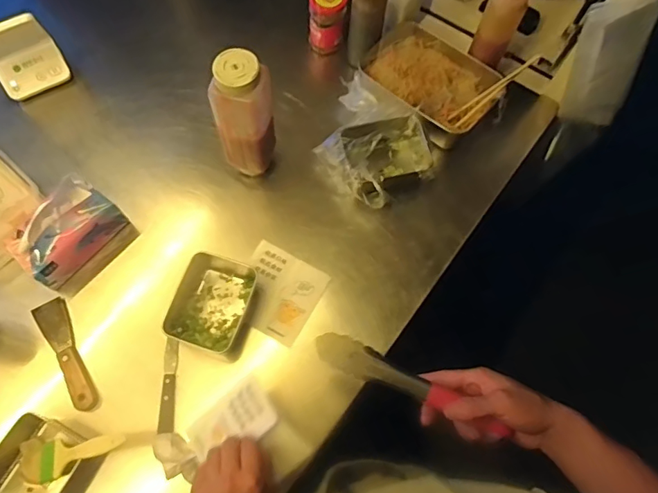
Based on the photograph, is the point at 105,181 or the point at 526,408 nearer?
the point at 526,408

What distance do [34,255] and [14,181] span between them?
11.7 centimetres

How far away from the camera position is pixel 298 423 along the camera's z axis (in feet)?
2.135

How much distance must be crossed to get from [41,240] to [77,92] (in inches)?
12.48

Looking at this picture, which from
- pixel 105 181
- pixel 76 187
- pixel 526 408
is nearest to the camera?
pixel 526 408

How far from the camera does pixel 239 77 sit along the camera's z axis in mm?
582

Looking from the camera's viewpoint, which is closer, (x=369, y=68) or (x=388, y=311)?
(x=388, y=311)

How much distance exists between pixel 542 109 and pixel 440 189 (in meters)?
0.300

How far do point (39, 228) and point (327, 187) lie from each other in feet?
1.583

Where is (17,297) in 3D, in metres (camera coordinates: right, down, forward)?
(-0.507, 0.083, 0.726)

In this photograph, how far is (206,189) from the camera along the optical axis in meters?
0.799

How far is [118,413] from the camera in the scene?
26.04 inches

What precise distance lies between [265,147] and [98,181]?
289mm

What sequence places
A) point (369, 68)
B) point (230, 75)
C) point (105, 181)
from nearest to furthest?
point (230, 75) → point (105, 181) → point (369, 68)

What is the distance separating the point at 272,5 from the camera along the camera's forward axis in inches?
48.78

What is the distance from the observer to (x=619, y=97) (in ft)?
2.509

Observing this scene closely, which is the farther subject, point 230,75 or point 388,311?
point 388,311

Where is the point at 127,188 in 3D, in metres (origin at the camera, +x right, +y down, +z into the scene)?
(-0.342, -0.098, 0.775)

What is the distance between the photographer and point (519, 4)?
0.731 metres

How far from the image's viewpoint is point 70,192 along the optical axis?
67.2 cm

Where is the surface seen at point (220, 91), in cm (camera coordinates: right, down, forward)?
(-14.0, -19.9, 59.8)

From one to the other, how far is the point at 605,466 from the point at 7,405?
2.608 feet

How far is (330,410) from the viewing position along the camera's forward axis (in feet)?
2.174
